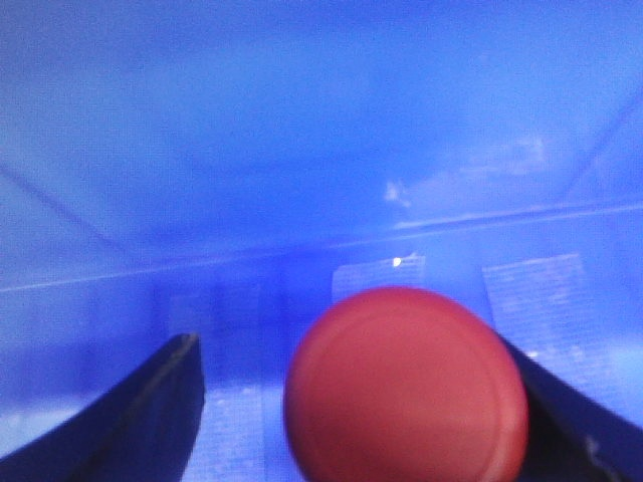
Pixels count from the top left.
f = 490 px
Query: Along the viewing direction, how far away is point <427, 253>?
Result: Its depth is about 0.169 m.
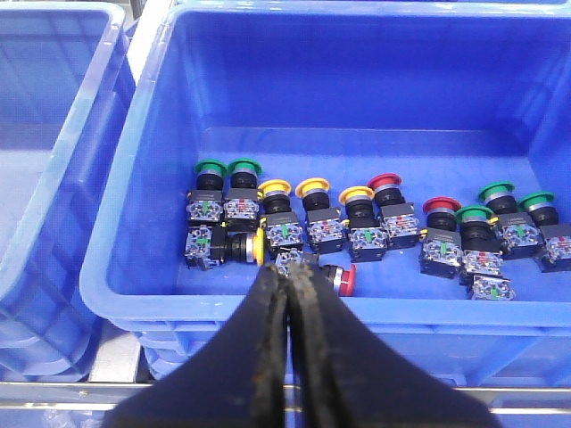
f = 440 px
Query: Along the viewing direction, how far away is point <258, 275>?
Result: Its depth is about 0.120 m.
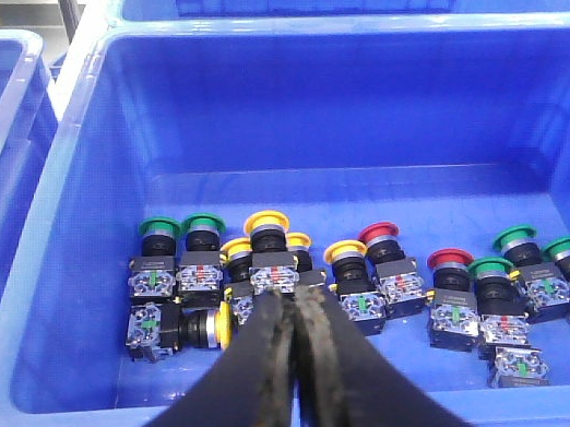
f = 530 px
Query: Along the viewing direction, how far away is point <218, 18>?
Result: Its depth is about 0.760 m.
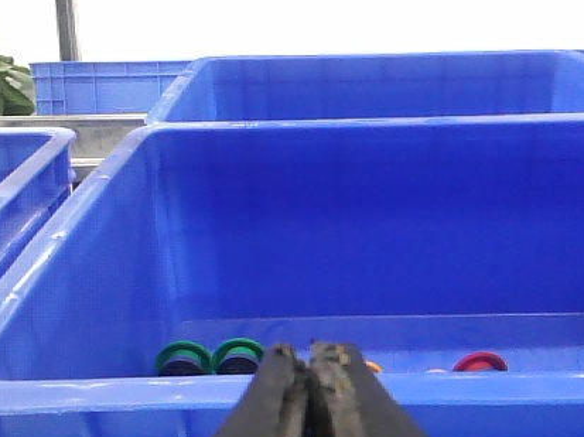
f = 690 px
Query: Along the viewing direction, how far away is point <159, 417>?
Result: Its depth is about 0.211 m.
